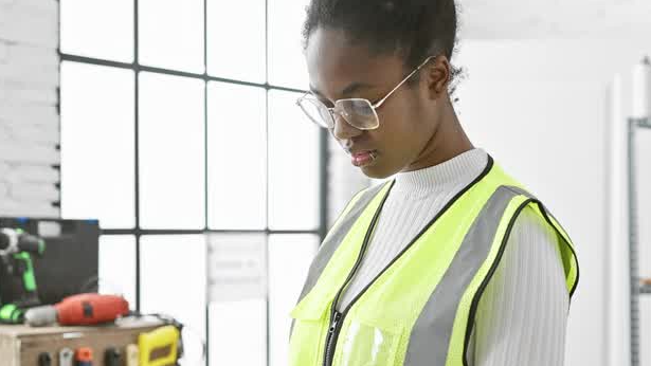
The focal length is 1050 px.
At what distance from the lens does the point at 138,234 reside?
3850mm

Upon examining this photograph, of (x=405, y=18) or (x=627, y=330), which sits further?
(x=627, y=330)

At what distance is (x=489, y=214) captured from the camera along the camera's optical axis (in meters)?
1.19

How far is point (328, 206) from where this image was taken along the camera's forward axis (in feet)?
15.8

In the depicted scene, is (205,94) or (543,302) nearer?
(543,302)

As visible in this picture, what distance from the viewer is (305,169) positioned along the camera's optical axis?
4.77 metres

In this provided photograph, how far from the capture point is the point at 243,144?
4.37 m

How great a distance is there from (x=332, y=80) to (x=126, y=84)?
2.71 meters

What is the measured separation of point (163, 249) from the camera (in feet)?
13.0

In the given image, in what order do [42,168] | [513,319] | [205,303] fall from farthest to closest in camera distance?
[205,303] → [42,168] → [513,319]

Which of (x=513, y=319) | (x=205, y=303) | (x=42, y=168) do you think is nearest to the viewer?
(x=513, y=319)

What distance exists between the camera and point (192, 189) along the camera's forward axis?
161 inches

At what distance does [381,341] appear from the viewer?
3.82 feet

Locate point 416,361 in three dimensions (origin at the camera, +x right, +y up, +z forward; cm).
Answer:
(10, -19, 113)

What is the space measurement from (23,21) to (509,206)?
2.51 metres

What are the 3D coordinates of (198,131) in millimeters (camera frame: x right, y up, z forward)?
(-492, 197, 4142)

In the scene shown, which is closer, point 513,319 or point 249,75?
point 513,319

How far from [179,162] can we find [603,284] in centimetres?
184

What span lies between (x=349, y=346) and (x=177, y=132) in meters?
2.94

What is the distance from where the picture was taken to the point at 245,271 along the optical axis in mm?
4295

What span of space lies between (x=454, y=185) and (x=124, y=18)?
109 inches

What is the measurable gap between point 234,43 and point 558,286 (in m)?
3.34

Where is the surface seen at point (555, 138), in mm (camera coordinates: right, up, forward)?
(978, 191, 4474)
